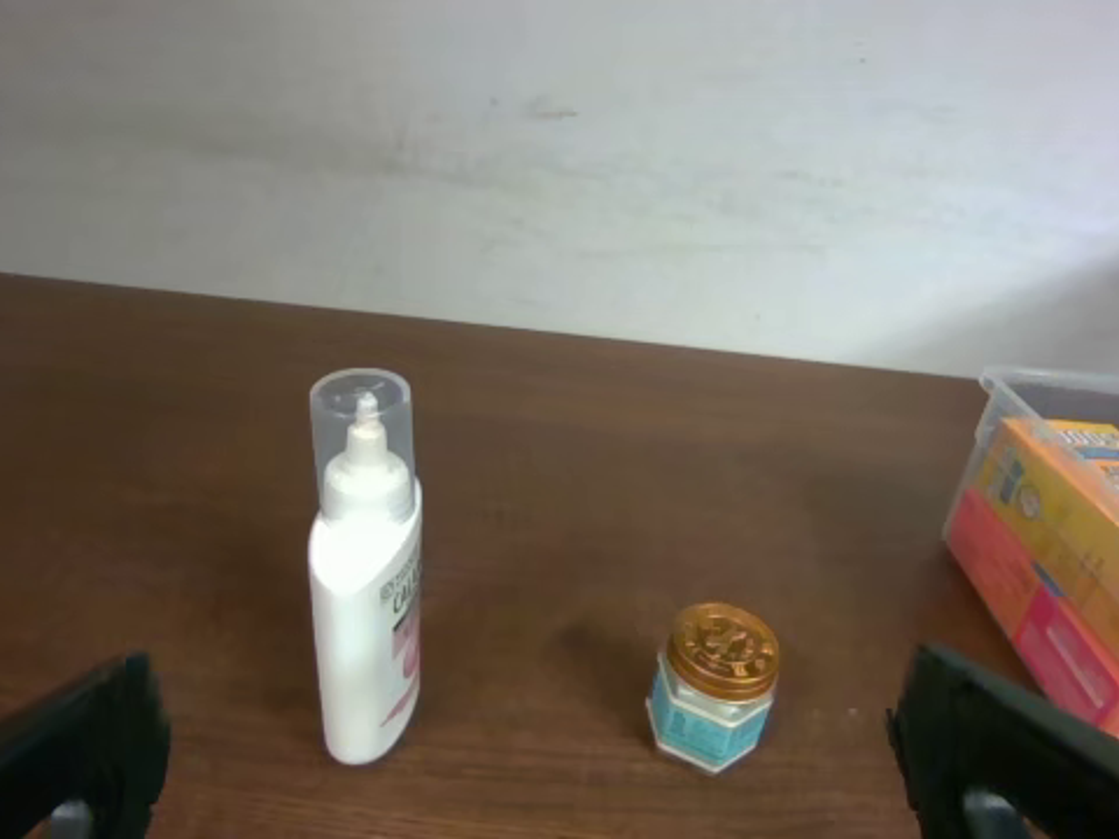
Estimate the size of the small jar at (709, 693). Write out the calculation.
Physical span ≈ 5.8 cm
Edge pixels: (685, 758), (741, 612)
Apparent span = sqrt((741 - 685)^2 + (758 - 612)^2) = 156 px
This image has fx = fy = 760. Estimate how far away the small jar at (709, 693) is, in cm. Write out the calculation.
Distance from the camera = focal length * physical span / apparent span = 760 * 5.8 / 156 = 28.3 cm
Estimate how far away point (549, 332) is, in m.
0.642
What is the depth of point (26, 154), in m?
0.604
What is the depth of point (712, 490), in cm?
45.2
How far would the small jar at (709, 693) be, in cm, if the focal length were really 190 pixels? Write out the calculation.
Distance from the camera = focal length * physical span / apparent span = 190 * 5.8 / 156 = 7.1 cm
